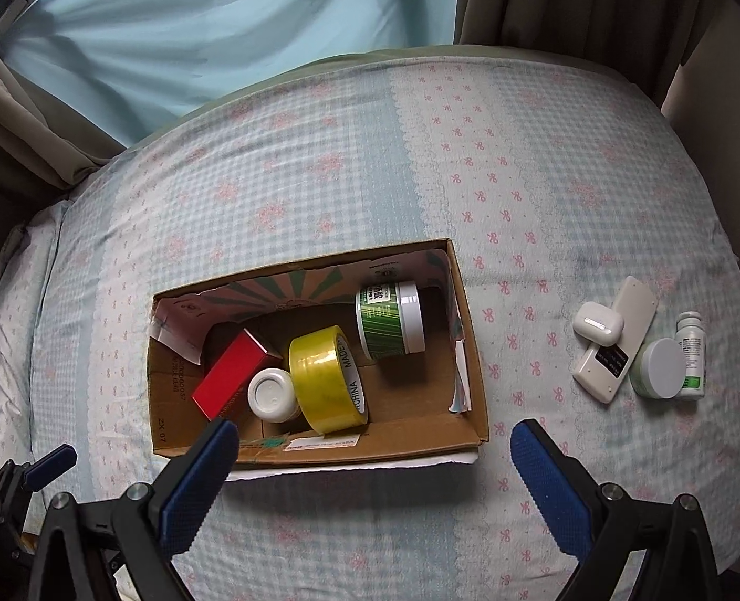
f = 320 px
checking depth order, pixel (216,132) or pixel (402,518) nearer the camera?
pixel (402,518)
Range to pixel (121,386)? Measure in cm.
36.1 centimetres
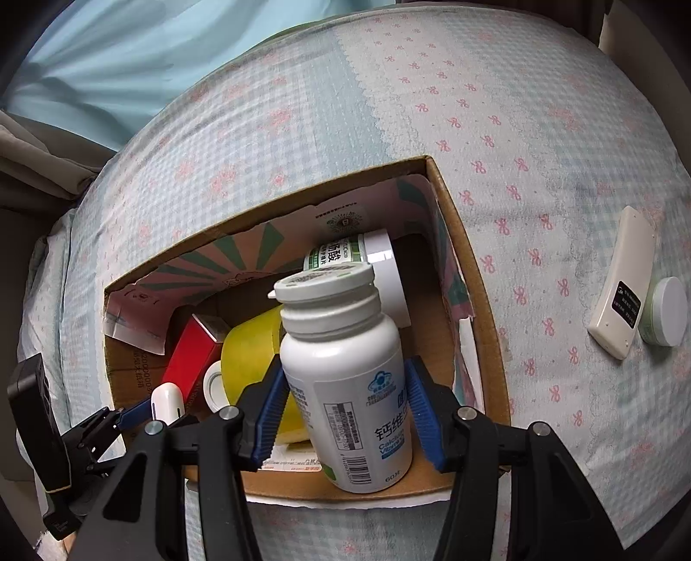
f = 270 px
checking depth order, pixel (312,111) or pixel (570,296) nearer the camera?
pixel (570,296)
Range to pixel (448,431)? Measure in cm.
6.8 centimetres
